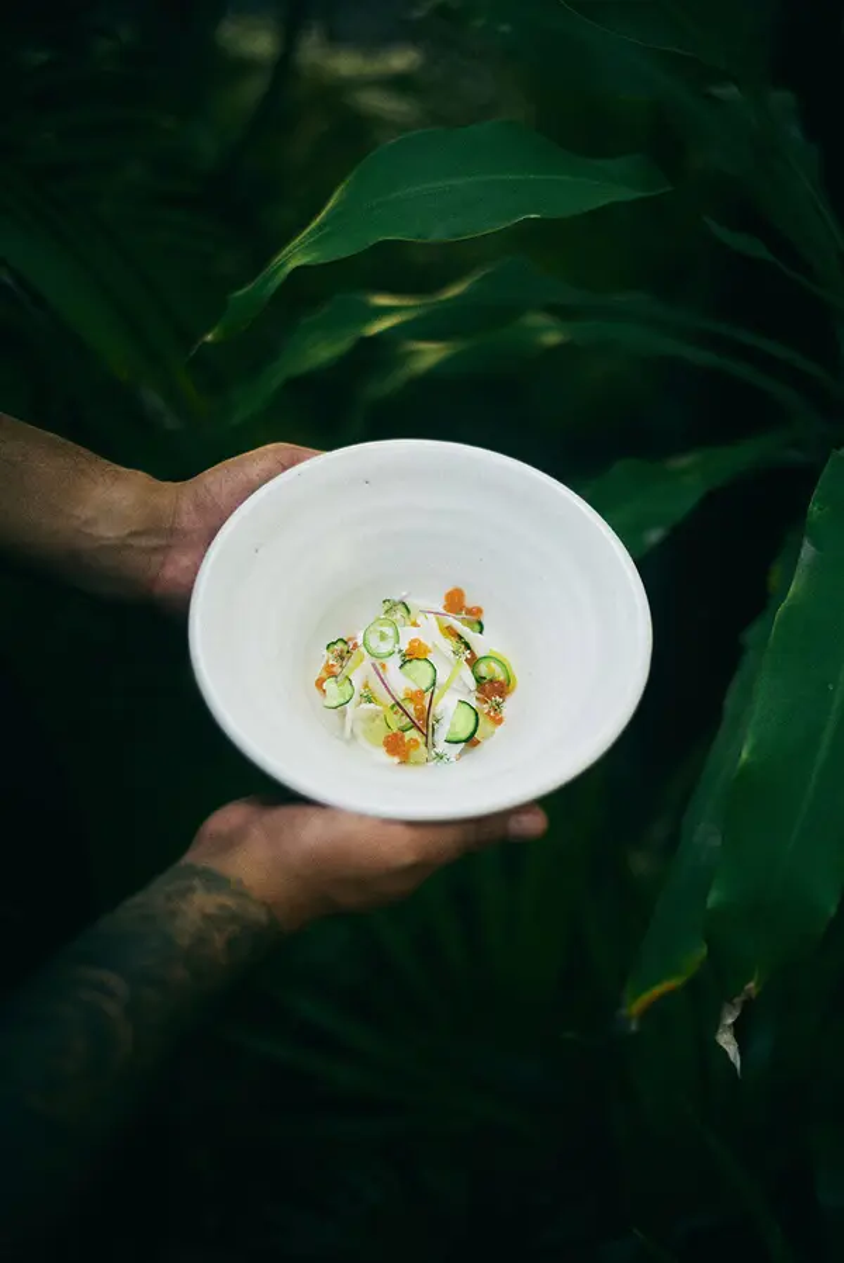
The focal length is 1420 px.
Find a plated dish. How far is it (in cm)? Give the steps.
Pixel: (418, 681)
Edges: (320, 692), (512, 670)
Span in pixels = sqrt((512 - 320)^2 + (692 - 670)^2) = 193 px
Physical span: about 10.1 cm
Distance from the camera = focal length * physical span / span in pixels = 1420 * 10.1 / 193 = 74.3 cm
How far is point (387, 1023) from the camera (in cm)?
87.7
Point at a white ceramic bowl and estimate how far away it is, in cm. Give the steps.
Pixel: (422, 553)
Edges: (194, 604), (650, 637)
Span in pixels = sqrt((650 - 194)^2 + (637 - 604)^2) = 457 px
Physical span: about 23.2 cm
Distance from the camera = focal length * physical span / span in pixels = 1420 * 23.2 / 457 = 72.1 cm
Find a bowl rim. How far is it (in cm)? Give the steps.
Pixel: (425, 806)
Edges: (189, 616), (649, 658)
Span in pixels = sqrt((649 - 189)^2 + (658 - 616)^2) = 462 px
Physical span: about 21.2 cm
Distance from the camera = focal length * physical span / span in pixels = 1420 * 21.2 / 462 = 65.2 cm
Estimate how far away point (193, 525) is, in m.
0.812
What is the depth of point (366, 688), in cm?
74.4
